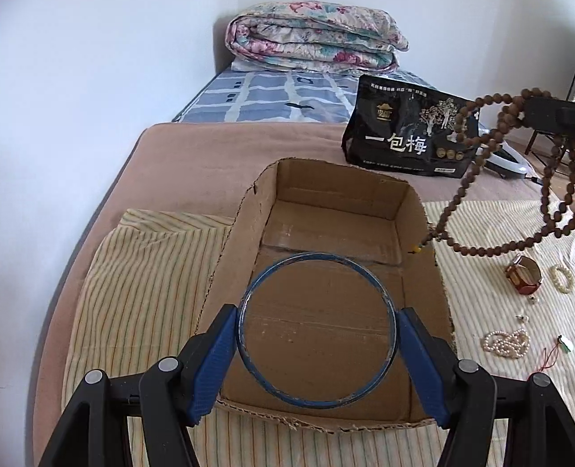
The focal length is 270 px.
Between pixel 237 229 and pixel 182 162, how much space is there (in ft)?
0.824

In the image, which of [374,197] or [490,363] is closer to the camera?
[490,363]

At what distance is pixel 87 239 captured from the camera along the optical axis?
29.1cm

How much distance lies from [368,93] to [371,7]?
4.323 ft

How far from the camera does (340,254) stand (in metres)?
0.285

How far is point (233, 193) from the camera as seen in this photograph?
0.361 metres

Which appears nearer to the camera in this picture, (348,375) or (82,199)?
(348,375)

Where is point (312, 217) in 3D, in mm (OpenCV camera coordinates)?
(29, -19, 322)

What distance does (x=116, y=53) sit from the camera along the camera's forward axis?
12.35 inches

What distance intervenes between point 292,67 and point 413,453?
1.165 meters

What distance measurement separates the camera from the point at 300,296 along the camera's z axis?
249 mm

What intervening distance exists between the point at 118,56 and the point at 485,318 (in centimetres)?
64.1

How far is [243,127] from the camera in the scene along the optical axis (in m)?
0.509

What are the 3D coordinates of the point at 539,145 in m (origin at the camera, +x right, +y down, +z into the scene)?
(2.056, -0.760, 1.465)

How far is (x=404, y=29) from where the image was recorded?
1.158 metres

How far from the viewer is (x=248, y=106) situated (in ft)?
2.141

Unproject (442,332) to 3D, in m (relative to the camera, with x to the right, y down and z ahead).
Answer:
(0.114, 0.075, 0.172)

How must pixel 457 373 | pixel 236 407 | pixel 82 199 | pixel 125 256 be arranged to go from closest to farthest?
pixel 457 373, pixel 236 407, pixel 125 256, pixel 82 199

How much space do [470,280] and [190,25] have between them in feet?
2.916

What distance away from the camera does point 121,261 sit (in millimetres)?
270

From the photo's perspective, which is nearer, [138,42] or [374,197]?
[374,197]

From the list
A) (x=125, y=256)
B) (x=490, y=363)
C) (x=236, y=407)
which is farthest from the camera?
(x=125, y=256)

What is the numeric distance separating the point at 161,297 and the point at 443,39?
1.871 m
